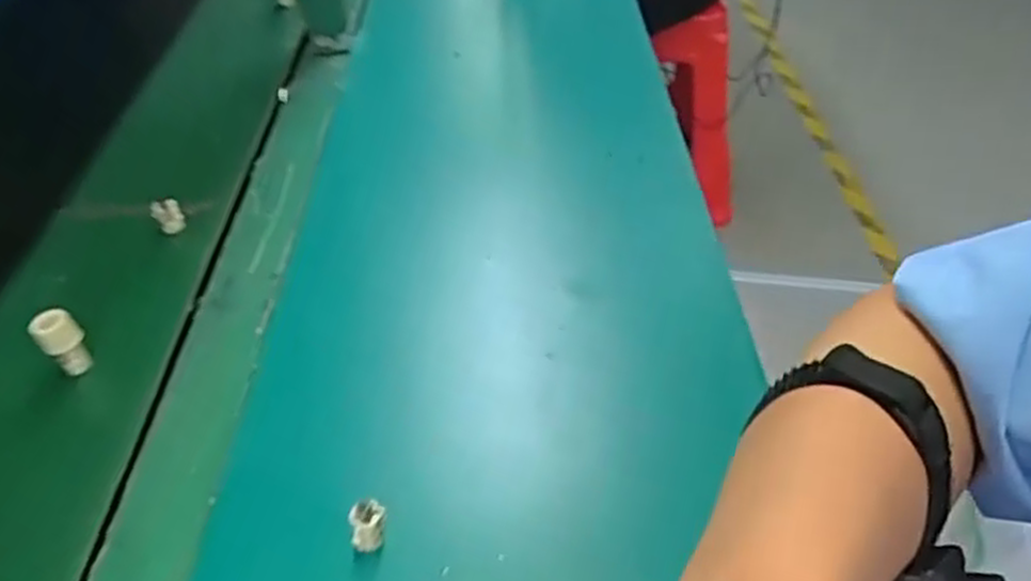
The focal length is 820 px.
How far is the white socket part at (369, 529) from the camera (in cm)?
39.2
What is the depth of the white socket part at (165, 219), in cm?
61.0
